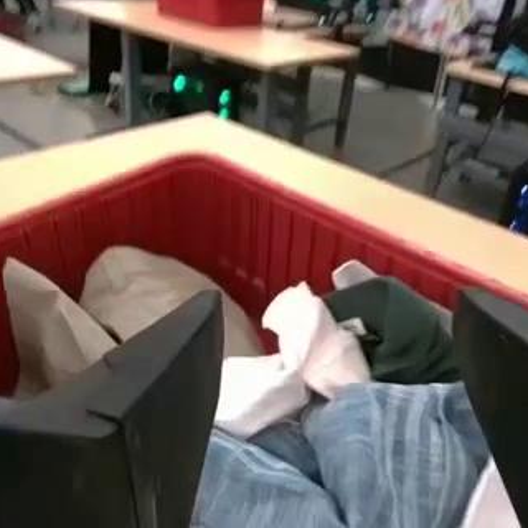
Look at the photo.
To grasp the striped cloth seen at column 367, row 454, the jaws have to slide right.
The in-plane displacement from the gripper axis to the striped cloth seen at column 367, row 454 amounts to 41mm to the right and 187mm down.
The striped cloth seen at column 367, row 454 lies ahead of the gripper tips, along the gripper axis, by 164mm.
